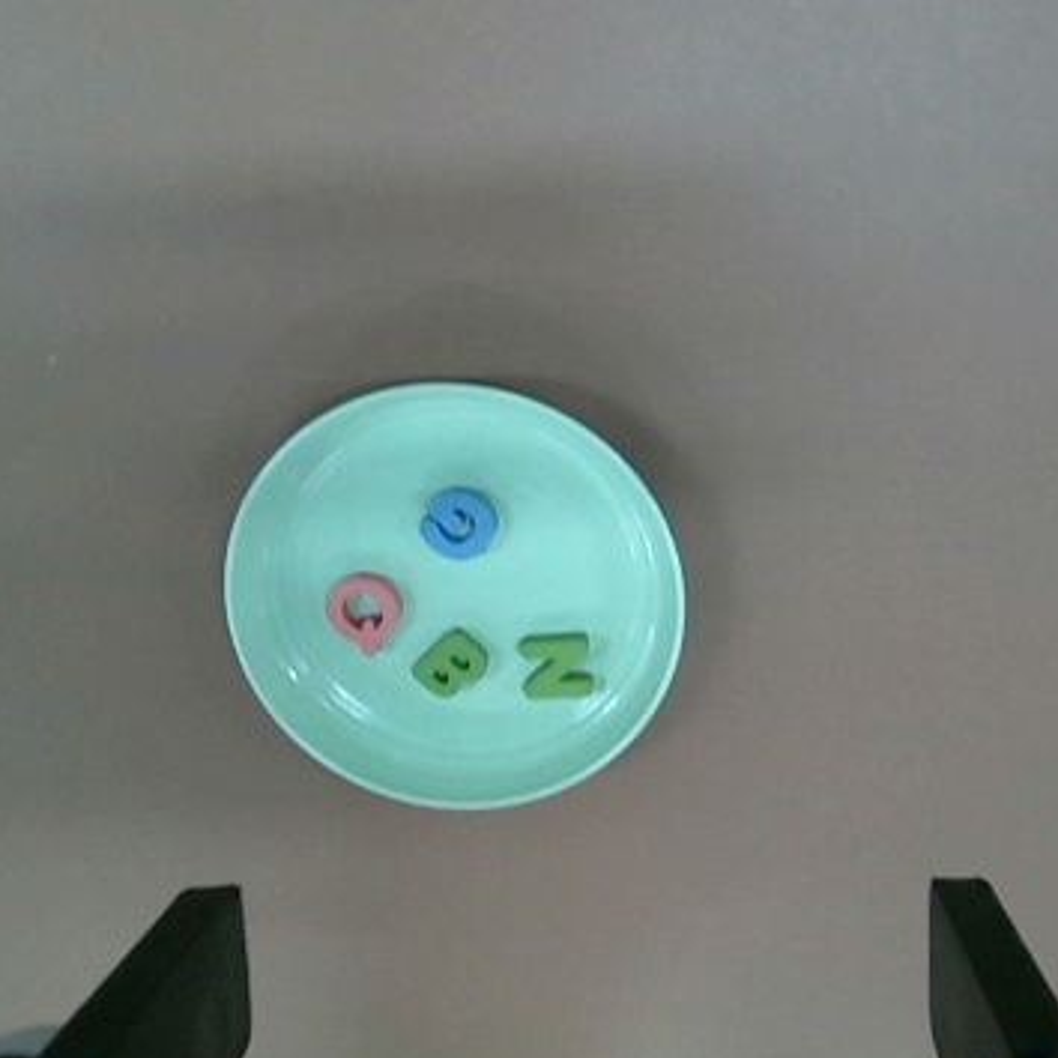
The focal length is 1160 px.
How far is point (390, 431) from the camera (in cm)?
49.6
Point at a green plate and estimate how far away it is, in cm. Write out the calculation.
Pixel: (473, 682)
Endpoints: (225, 596), (682, 596)
Size in pixels = 682 - 225 = 457 px
True size ≈ 19.6 cm
Distance = focal length × true size / size in pixels = 1160 × 19.6 / 457 = 49.8 cm
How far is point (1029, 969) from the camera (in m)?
0.122
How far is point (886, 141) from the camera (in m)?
0.464
